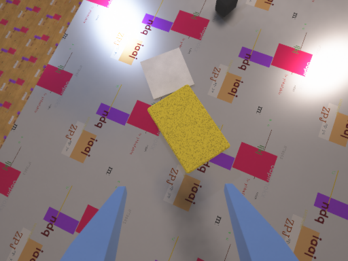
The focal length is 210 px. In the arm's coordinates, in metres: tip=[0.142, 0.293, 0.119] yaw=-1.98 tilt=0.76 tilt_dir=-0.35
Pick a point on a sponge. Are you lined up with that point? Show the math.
Sponge: pixel (188, 128)
Where the gripper would land, going straight down: (181, 176)
Error right in the image ≈ 0.013 m
Error up in the image ≈ 0.069 m
Image right, in the arm's axes = (cos(yaw), sin(yaw)) = (cos(-1.98), sin(-1.98)) = (-0.398, -0.917)
Image up, in the arm's axes = (-sin(yaw), cos(yaw)) = (0.917, -0.398)
Move = error right × image right + error up × image up = 0.013 × (-0.398, -0.917) + 0.069 × (0.917, -0.398) = (0.058, -0.039) m
New position = tip + move = (0.142, 0.293) + (0.058, -0.039) = (0.200, 0.254) m
Distance to move = √(0.058² + (-0.039)²) = 0.070 m
Lined up (within 0.02 m)? 0.070 ≥ 0.02, so no
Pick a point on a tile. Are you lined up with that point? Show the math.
Tile: pixel (166, 72)
Where the gripper would land, going straight down: (181, 176)
Error right in the image ≈ -0.020 m
Error up in the image ≈ 0.172 m
Image right, in the arm's axes = (cos(yaw), sin(yaw)) = (cos(-1.98), sin(-1.98)) = (-0.398, -0.917)
Image up, in the arm's axes = (-sin(yaw), cos(yaw)) = (0.917, -0.398)
Move = error right × image right + error up × image up = -0.020 × (-0.398, -0.917) + 0.172 × (0.917, -0.398) = (0.166, -0.050) m
New position = tip + move = (0.142, 0.293) + (0.166, -0.050) = (0.308, 0.243) m
Distance to move = √(0.166² + (-0.050)²) = 0.173 m
Lined up (within 0.02 m)? 0.173 ≥ 0.02, so no
